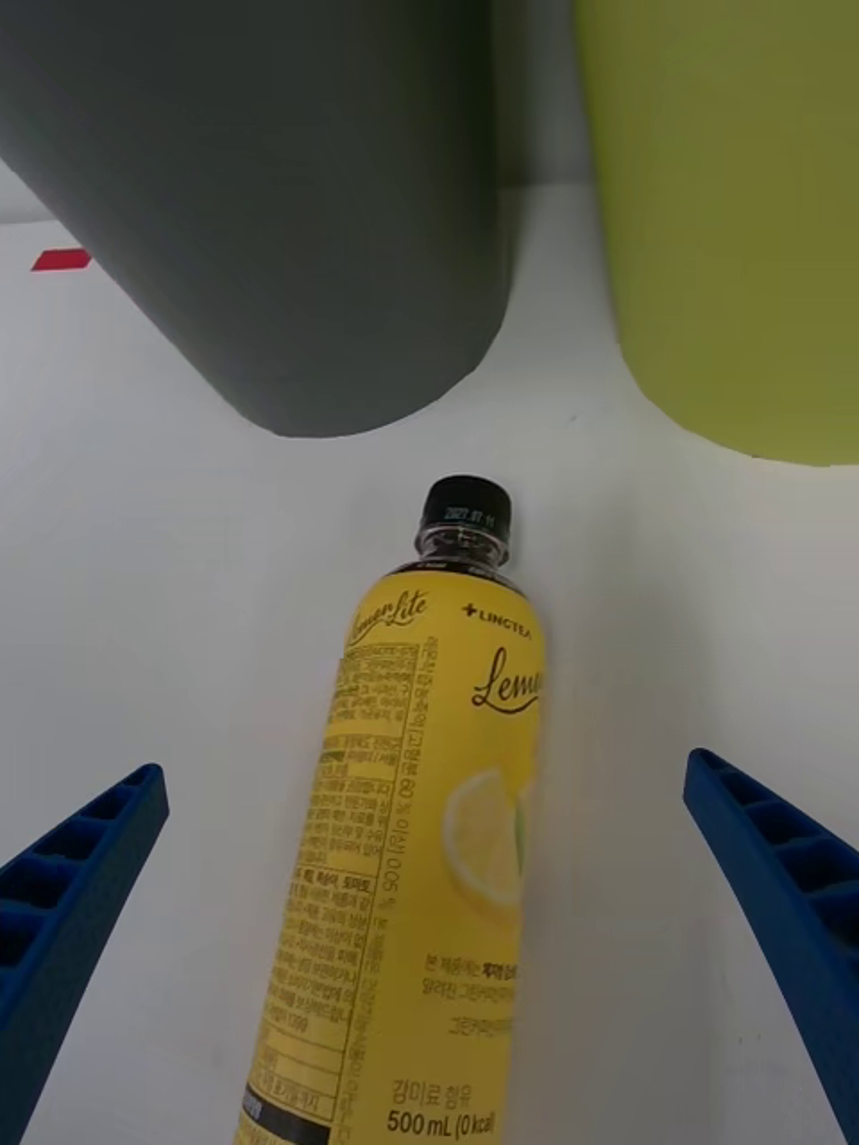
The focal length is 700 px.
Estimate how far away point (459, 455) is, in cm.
30.1
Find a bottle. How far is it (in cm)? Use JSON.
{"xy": [394, 972], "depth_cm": 15.9}
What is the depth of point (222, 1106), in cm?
21.1
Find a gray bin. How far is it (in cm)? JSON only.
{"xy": [312, 217], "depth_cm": 22.2}
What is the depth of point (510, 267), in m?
0.34
